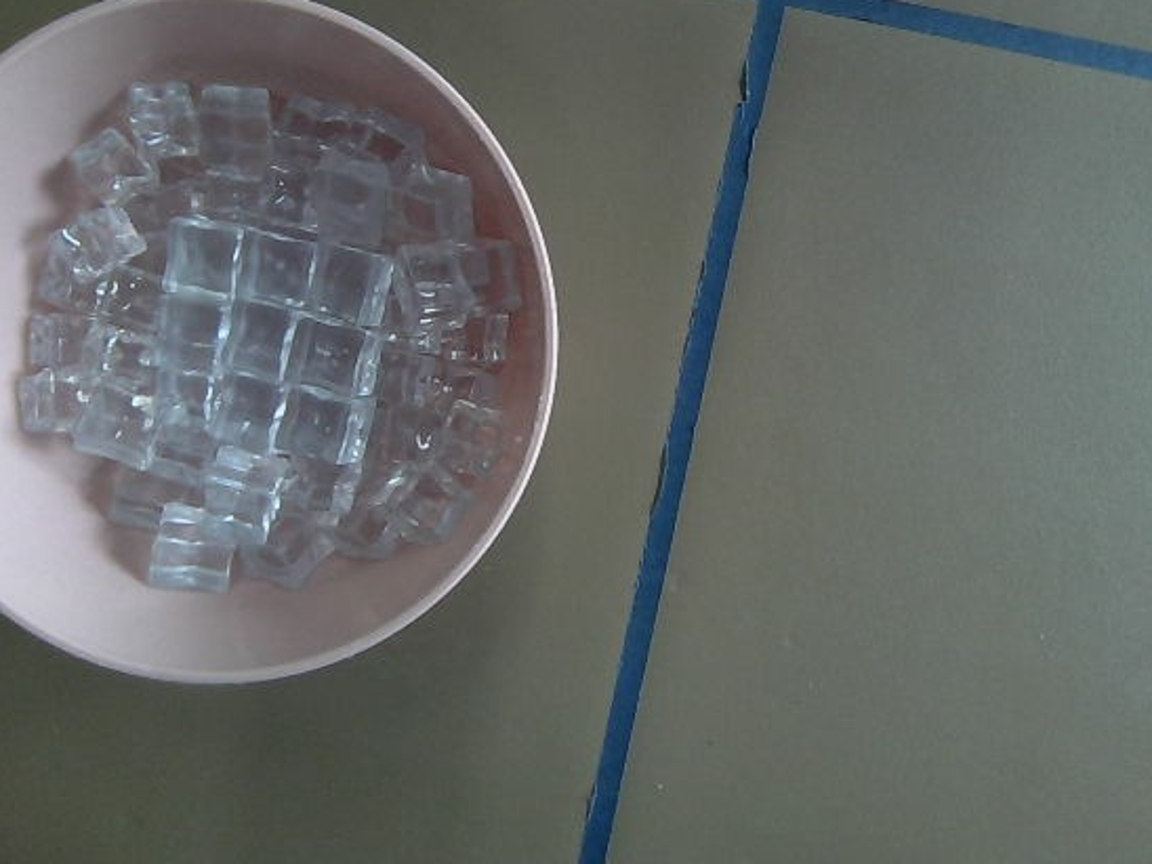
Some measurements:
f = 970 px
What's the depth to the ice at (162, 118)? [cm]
32.3

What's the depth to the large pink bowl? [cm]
31.0

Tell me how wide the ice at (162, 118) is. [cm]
2.1

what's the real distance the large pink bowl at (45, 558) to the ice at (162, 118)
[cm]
14.8

